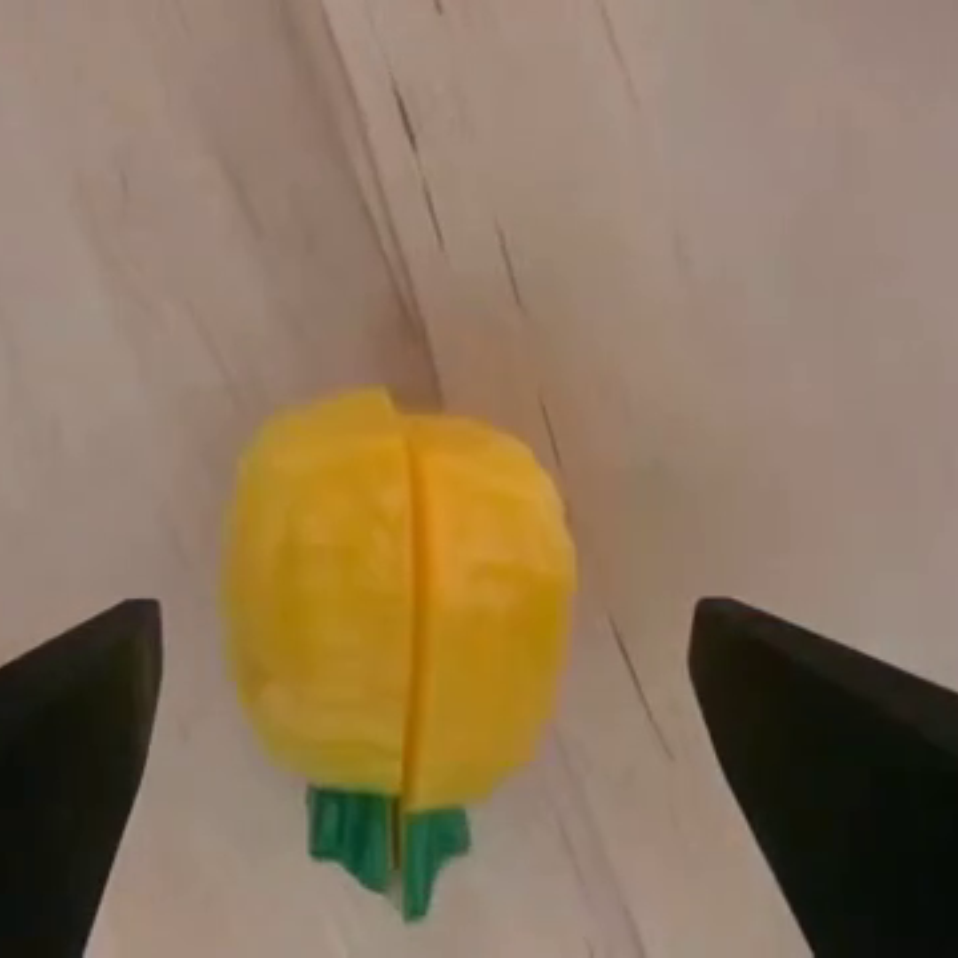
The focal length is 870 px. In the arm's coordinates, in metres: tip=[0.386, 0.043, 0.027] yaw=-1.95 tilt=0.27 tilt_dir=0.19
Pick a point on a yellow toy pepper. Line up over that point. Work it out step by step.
Yellow toy pepper: pixel (397, 589)
Going straight down, the gripper lands at: (442, 633)
Offset right in the image ≈ -0.004 m
Offset up in the image ≈ 0.008 m
Image right, in the arm's axes = (cos(yaw), sin(yaw)) = (cos(-1.95), sin(-1.95)) = (-0.370, -0.929)
Image up, in the arm's axes = (-sin(yaw), cos(yaw)) = (0.929, -0.370)
Move = offset right × image right + offset up × image up = -0.004 × (-0.370, -0.929) + 0.008 × (0.929, -0.370) = (0.009, 0.001) m
Goal = tip + move = (0.386, 0.043) + (0.009, 0.001) = (0.395, 0.044) m
Length of the move = √(0.009² + 0.001²) = 0.009 m
Already lined up (within 0.02 m)? 0.009 < 0.02, so yes
